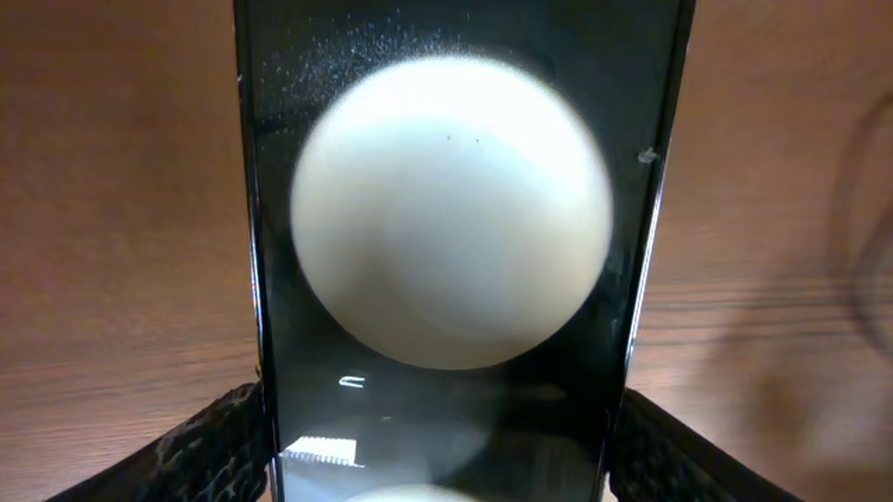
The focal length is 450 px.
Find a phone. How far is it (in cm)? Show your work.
Position in the image: (489, 432)
Edges: (253, 251), (649, 251)
Span in the image = 649 − 253 = 396 px
Physical span ≈ 7.4 cm
Distance = focal length × physical span ÷ span in the image = 450 × 7.4 ÷ 396 = 8.4 cm
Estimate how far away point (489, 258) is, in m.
0.081
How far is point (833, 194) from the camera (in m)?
0.282
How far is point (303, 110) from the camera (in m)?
0.076
